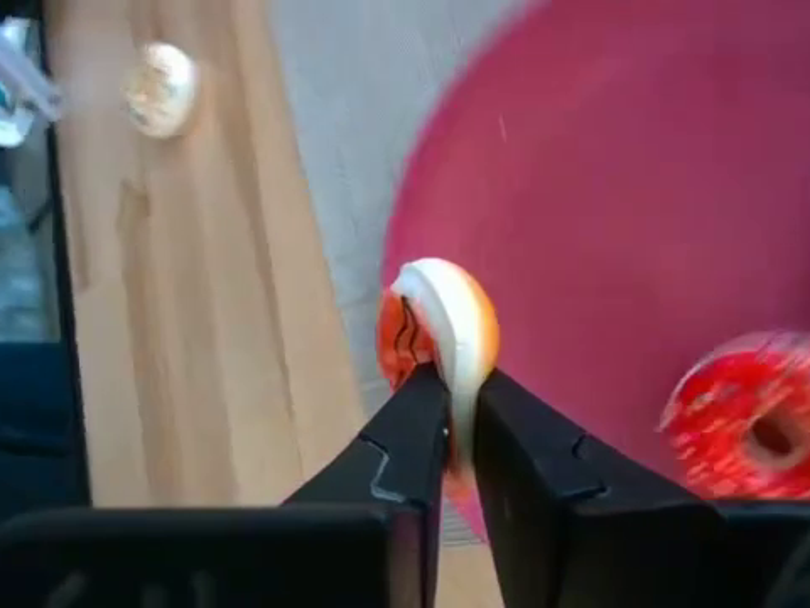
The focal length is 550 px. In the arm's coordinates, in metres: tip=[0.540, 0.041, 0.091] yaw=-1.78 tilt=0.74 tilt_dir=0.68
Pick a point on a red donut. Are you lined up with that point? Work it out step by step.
Red donut: at (785, 429)
Going straight down, the gripper lands at: (594, 381)
Gap right in the picture ≈ 0.051 m
Gap up in the picture ≈ -0.009 m
Picture right, in the arm's axes = (cos(yaw), sin(yaw)) = (cos(-1.78), sin(-1.78)) = (-0.208, -0.978)
Picture up, in the arm's axes = (-sin(yaw), cos(yaw)) = (0.978, -0.208)
Move = gap right × picture right + gap up × picture up = 0.051 × (-0.208, -0.978) + (-0.009) × (0.978, -0.208) = (-0.019, -0.048) m
New position = tip + move = (0.540, 0.041) + (-0.019, -0.048) = (0.521, -0.007) m
Distance to move = √((-0.019)² + (-0.048)²) = 0.052 m
Lined up (within 0.02 m)? 0.052 ≥ 0.02, so no
